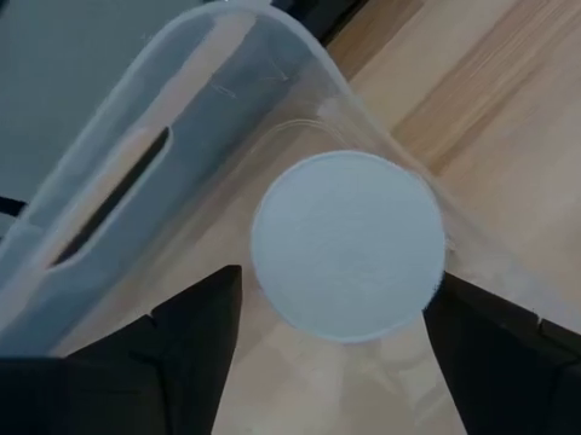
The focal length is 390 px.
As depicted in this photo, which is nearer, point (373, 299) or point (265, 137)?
point (373, 299)

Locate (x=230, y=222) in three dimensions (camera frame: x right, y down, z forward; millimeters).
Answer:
(-25, 2, 166)

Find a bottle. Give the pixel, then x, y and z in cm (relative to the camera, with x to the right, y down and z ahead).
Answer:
(345, 245), at (1.1, 0.5, 7.5)

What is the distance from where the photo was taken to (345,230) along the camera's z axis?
0.246 ft

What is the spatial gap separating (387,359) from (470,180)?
7.9cm

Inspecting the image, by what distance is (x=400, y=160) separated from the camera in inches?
5.91

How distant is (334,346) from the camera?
0.163 meters

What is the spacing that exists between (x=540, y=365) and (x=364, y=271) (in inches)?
1.27

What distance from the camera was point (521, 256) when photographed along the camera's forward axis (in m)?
0.145

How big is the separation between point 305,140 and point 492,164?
0.071 m

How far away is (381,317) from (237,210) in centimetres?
10.1

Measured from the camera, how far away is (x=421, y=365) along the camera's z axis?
0.157 m

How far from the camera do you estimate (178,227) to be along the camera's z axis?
0.560 feet

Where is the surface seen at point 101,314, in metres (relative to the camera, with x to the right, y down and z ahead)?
(-0.088, 0.045, 0.184)

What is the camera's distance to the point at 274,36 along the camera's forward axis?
0.136m

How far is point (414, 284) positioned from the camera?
0.243 feet

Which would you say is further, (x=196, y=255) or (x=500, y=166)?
(x=196, y=255)

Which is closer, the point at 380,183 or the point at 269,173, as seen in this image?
the point at 380,183
